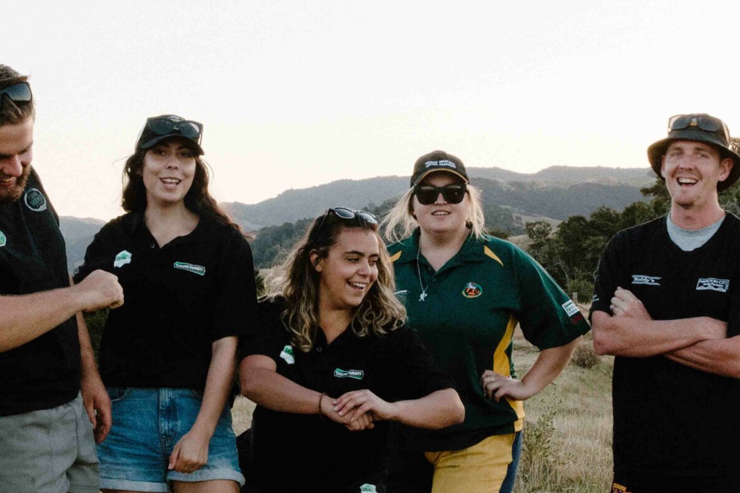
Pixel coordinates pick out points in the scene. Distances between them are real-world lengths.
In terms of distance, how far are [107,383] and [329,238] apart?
1067 mm

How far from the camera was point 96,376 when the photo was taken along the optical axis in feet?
11.8

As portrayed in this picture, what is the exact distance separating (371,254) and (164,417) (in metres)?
1.04

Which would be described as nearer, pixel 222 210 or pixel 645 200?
pixel 222 210

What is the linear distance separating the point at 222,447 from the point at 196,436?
21cm

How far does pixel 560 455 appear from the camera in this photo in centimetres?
1061

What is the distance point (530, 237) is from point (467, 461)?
5747cm

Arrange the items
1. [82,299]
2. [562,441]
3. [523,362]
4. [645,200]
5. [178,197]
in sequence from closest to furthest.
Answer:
1. [82,299]
2. [178,197]
3. [562,441]
4. [523,362]
5. [645,200]

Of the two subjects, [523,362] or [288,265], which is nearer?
[288,265]

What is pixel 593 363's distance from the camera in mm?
25283

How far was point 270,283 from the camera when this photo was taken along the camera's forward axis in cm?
414

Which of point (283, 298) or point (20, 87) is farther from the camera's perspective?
point (283, 298)

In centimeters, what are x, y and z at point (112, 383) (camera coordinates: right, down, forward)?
(-100, 53, 366)

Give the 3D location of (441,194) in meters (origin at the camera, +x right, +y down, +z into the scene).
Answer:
(0.33, -0.24, 4.59)

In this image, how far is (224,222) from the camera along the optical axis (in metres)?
3.90

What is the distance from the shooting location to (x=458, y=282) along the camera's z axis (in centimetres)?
453

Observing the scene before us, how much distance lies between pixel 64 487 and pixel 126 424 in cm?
34

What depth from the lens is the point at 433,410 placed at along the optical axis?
381 centimetres

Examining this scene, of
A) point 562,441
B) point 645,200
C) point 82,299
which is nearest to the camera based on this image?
point 82,299

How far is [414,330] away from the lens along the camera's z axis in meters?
4.32

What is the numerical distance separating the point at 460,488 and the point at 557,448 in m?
7.35

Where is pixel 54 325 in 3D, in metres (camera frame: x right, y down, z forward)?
(-1.01, 0.25, 3.02)

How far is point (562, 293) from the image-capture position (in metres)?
4.78
